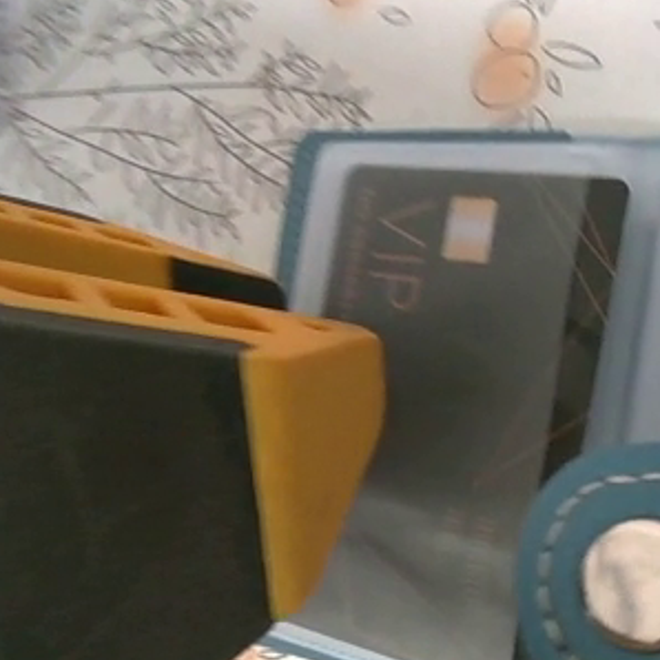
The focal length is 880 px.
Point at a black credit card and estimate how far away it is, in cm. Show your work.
Location: (481, 273)
Edge pixels: (403, 659), (489, 173)
Span in the image = sqrt((489 - 403)**2 + (659 - 173)**2) = 494 px
Physical span ~ 8.6 cm
Depth = focal length * physical span / span in the image = 880 * 8.6 / 494 = 15.3 cm
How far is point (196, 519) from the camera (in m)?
0.094
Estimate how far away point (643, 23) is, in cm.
15.2
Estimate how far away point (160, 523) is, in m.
0.092
